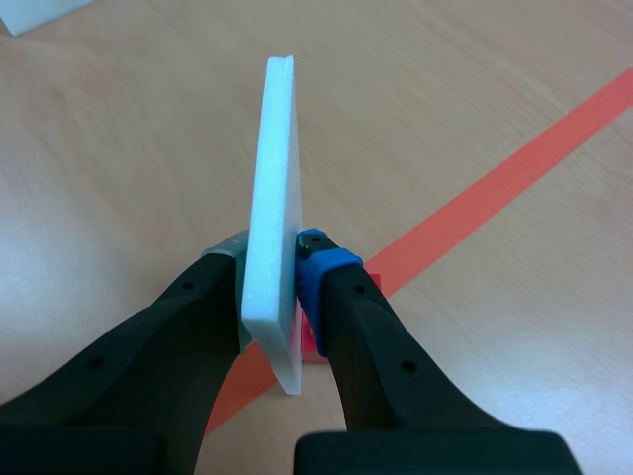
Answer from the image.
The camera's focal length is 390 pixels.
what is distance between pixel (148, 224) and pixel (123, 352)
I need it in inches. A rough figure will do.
6
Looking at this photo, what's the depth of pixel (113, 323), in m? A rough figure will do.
0.18
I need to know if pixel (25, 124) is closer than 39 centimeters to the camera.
Yes
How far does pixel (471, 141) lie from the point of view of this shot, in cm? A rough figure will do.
23
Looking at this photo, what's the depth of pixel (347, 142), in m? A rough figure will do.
0.23
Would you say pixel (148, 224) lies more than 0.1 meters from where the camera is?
Yes
